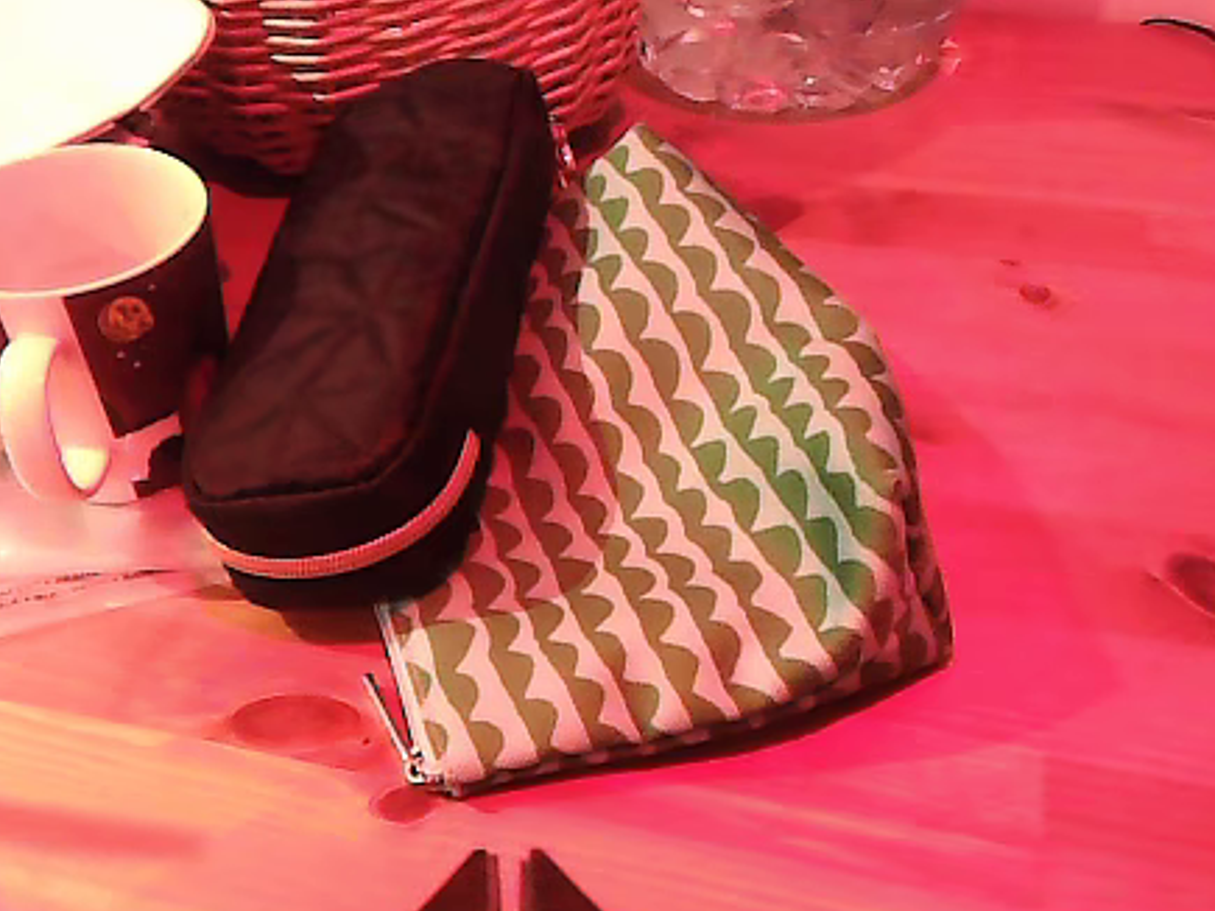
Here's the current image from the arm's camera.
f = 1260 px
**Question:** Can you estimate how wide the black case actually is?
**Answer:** 3.1 inches

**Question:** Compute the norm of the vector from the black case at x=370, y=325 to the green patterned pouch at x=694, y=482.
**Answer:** 3.9 inches

